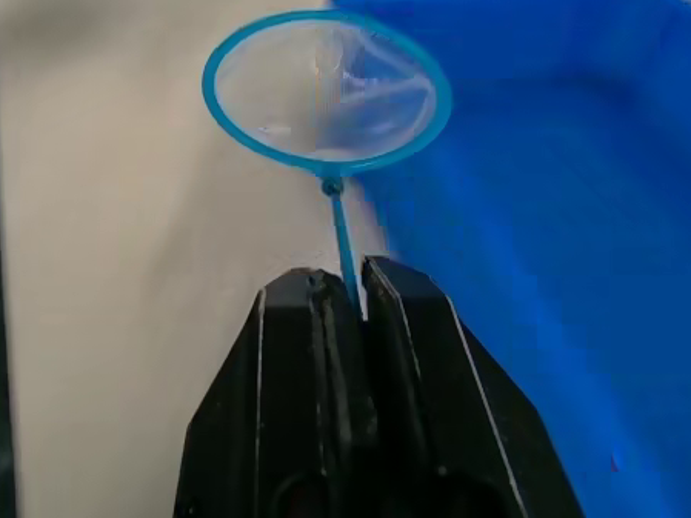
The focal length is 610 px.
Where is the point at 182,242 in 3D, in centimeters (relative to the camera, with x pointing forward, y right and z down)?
(26.8, -7.4, -0.8)

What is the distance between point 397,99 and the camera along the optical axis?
177 millimetres

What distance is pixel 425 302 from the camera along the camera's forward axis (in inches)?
2.89

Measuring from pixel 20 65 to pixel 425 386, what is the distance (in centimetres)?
37.9

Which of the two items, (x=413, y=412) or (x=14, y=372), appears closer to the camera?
(x=413, y=412)

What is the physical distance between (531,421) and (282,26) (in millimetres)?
152

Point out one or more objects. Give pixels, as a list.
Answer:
- net (330, 94)

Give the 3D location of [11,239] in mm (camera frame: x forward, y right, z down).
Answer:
(265, -152, -9)

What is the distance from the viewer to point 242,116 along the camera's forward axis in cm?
16.8

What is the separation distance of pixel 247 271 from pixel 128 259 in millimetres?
54

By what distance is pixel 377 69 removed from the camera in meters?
0.18

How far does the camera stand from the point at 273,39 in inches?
7.10

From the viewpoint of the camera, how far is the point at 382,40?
0.611ft

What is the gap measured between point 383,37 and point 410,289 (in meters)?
0.13

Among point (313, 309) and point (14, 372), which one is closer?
point (313, 309)

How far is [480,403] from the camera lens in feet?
0.21

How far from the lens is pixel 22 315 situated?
0.24m
